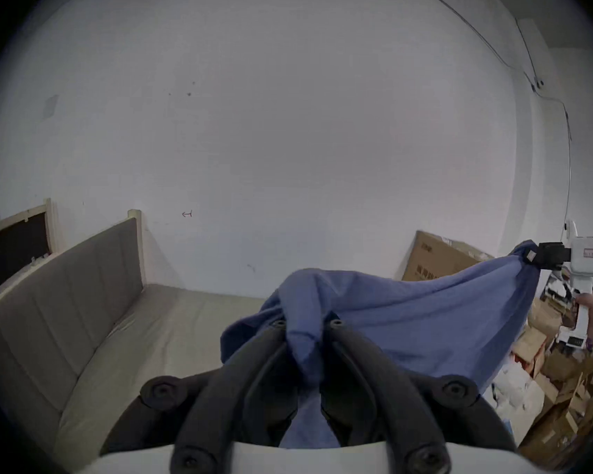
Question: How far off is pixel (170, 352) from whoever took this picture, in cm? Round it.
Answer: It's about 53 centimetres away.

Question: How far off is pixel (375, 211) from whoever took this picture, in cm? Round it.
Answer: It's about 96 centimetres away.

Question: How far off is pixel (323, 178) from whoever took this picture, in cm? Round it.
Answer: It's about 87 centimetres away.

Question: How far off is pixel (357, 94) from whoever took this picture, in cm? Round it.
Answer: It's about 76 centimetres away.

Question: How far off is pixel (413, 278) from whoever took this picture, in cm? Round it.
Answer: It's about 105 centimetres away.

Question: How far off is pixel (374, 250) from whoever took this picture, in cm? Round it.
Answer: It's about 103 centimetres away.

